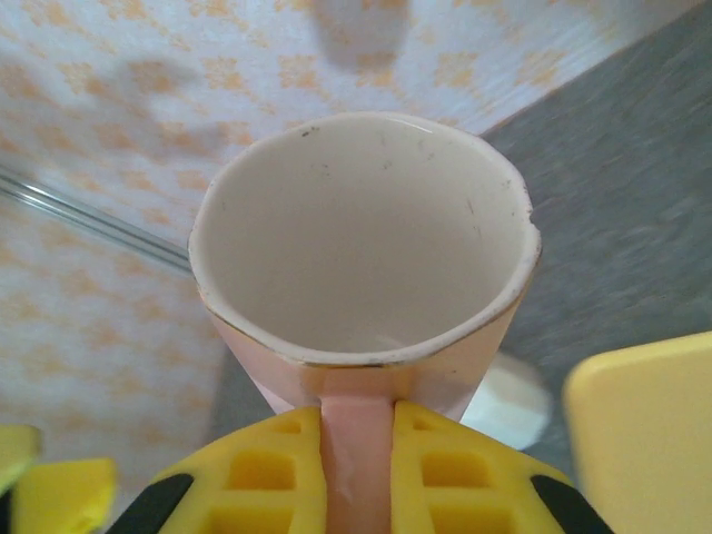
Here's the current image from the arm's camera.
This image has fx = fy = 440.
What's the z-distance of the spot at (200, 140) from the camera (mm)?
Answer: 633
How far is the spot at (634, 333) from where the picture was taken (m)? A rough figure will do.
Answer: 0.34
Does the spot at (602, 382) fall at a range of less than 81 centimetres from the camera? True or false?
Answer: true
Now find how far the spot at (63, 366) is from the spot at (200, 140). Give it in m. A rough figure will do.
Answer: 0.43
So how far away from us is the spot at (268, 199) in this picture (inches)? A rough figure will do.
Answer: 5
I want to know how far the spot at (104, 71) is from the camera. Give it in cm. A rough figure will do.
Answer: 54
